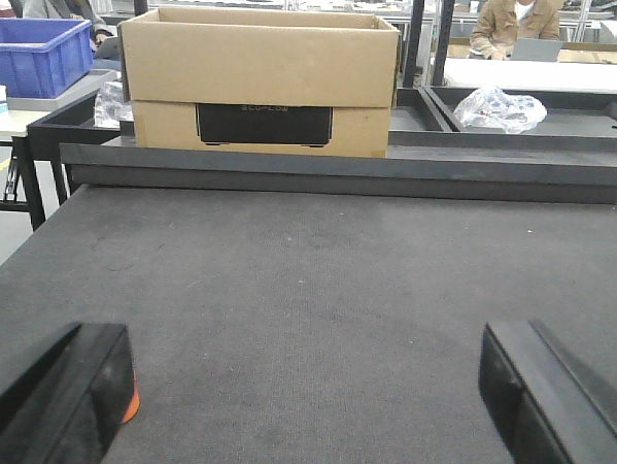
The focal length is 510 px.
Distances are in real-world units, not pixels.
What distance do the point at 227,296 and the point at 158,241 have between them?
0.177 m

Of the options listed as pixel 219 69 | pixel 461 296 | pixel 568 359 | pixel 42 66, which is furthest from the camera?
pixel 42 66

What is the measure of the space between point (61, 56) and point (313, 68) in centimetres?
97.1

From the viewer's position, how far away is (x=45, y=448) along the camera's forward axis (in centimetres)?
7.5

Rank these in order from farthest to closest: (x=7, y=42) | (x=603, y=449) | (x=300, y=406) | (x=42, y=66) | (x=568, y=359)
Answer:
(x=7, y=42), (x=42, y=66), (x=300, y=406), (x=568, y=359), (x=603, y=449)

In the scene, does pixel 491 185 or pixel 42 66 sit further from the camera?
pixel 42 66

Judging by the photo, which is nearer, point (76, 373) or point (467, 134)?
point (76, 373)

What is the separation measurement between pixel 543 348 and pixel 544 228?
32.77 inches

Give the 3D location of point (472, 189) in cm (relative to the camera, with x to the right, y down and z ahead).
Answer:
(29.5, -7.7, 92.4)

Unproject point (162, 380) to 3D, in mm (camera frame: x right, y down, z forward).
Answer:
(-150, 153, 534)

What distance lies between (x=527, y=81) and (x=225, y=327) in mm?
1779

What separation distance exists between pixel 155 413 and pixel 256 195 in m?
0.483

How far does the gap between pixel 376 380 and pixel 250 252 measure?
287 millimetres

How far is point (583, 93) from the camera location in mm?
1792

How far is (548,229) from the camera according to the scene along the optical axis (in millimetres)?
851

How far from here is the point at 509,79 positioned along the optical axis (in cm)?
198.1

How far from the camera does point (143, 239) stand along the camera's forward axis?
0.772 meters

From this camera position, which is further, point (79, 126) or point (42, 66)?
point (42, 66)

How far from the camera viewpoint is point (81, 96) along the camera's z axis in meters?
1.513

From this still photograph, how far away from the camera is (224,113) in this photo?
0.874 metres

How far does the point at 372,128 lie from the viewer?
0.907m

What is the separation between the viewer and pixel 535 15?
2854mm

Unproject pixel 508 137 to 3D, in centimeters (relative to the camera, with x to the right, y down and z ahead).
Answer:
(45.3, -21.4, 116.3)
